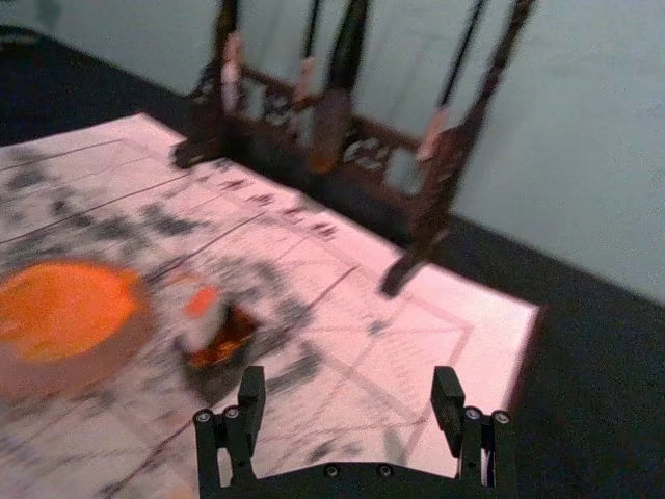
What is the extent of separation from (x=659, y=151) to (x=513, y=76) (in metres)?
0.137

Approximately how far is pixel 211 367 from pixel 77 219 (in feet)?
0.591

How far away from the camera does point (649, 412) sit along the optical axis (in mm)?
274

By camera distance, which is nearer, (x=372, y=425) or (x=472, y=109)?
(x=372, y=425)

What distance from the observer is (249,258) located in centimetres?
32.2

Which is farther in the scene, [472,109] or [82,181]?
[82,181]

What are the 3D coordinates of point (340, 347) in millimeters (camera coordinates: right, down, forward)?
(7, 64, 268)

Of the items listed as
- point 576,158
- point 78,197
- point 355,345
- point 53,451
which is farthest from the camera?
point 576,158

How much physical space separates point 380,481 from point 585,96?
383 millimetres

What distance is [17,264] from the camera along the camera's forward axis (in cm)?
27.2

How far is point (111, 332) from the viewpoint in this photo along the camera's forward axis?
0.227m

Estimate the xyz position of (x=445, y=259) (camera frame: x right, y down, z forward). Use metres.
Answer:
(0.105, 0.009, 0.375)

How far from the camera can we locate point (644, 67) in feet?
1.079

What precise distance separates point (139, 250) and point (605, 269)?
1.399 ft

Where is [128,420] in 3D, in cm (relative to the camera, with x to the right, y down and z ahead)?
(-10.3, 8.7, 20.7)

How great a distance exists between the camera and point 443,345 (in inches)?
11.36

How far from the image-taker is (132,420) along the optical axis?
0.207 metres

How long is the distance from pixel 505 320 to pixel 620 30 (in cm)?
25.2

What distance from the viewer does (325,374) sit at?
0.250 metres

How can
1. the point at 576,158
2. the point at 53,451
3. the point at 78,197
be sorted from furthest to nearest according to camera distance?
the point at 576,158 > the point at 78,197 > the point at 53,451

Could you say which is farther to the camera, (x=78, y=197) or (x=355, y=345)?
(x=78, y=197)

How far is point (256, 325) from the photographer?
0.217 metres
